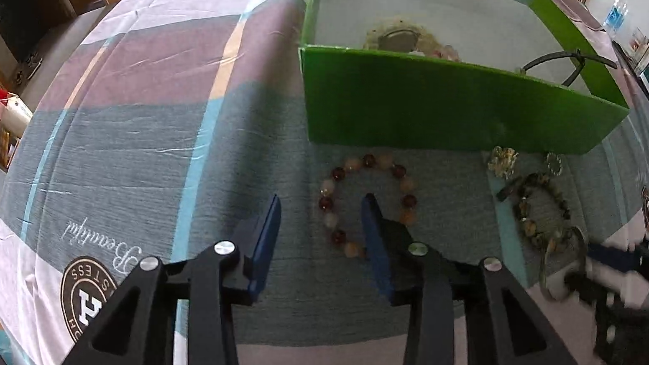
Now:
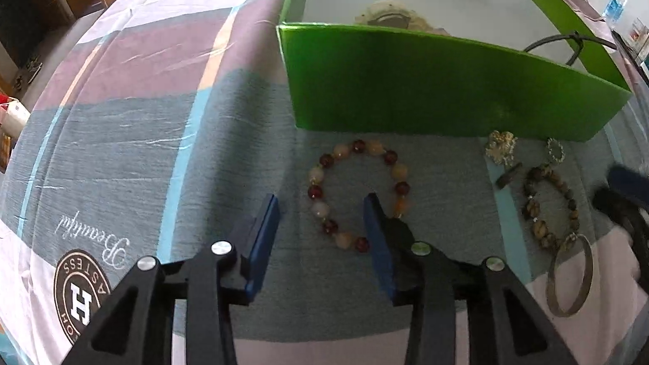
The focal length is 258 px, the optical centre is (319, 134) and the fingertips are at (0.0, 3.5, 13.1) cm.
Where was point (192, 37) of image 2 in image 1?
[201, 44]
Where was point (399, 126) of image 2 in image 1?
[407, 140]
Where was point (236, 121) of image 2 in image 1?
[250, 134]
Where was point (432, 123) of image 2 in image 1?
[439, 139]
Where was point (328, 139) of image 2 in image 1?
[340, 153]
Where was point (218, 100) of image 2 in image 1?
[231, 112]
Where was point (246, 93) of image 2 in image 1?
[259, 105]
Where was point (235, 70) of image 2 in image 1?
[247, 81]
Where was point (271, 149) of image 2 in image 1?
[284, 161]
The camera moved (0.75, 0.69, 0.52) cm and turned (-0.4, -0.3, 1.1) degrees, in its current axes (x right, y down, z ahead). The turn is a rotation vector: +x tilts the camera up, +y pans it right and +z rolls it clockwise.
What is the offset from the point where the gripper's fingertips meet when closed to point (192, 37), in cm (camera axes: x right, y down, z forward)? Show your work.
In image 1: (201, 44)
Lens distortion: too large to triangulate
Depth by eye ≈ 21.1 cm
Right of the camera ≈ -12.0 cm
Down from the camera ≈ -9.2 cm
Offset = (right, down, depth) - fingertips = (-12.0, -9.2, 21.1) - (0.0, 3.5, 13.1) = (-12.0, -12.7, 8.0) cm
Between the fingers? no
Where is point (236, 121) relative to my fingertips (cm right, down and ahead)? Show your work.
In image 1: (250, 134)
Lens distortion: small
Without the rotation = (250, 134) rotated by (0.4, 0.3, -1.1) degrees = (251, 134)
Parallax in x = 251 - 236 = 15 px
Pixels from centre = 251 - 319 = -68 px
Depth = (focal length · move right - pixels from centre · move ahead) / parallax = (258 · 0.75 - (-68) · 0.52) / 15 = (193.5 - (-35.36)) / 15 = 228.86 / 15 = 15.3 cm
Right of the camera ≈ -5.1 cm
Down from the camera ≈ -0.8 cm
Offset = (right, down, depth) - fingertips = (-5.1, -0.8, 15.3) - (0.0, 3.5, 13.1) = (-5.1, -4.3, 2.2) cm
Between the fingers? no
